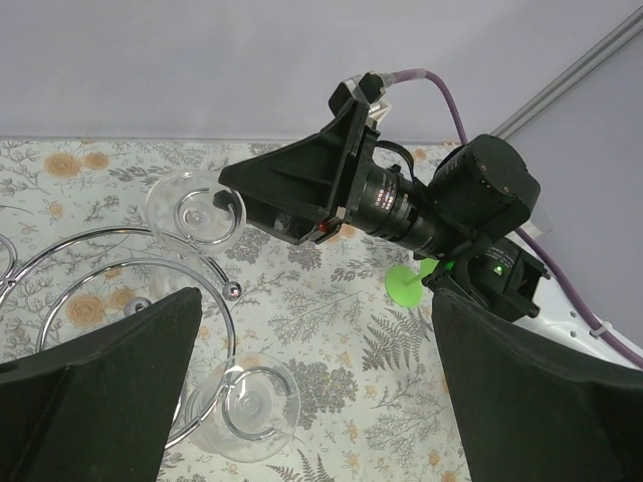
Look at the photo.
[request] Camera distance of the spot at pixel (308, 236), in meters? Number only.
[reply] 0.33
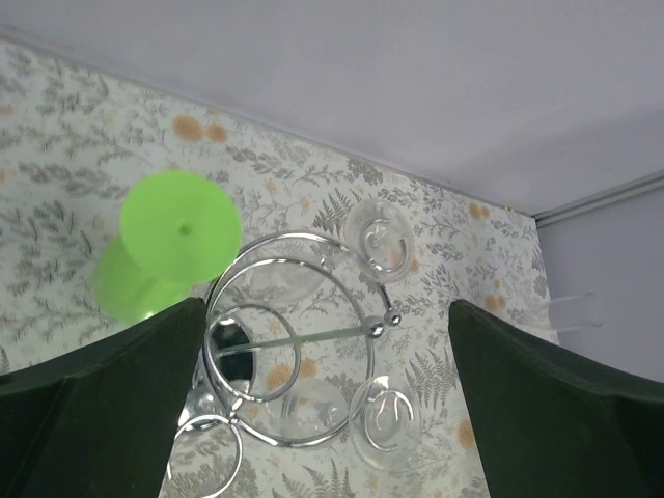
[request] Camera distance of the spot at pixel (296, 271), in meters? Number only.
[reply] 0.58
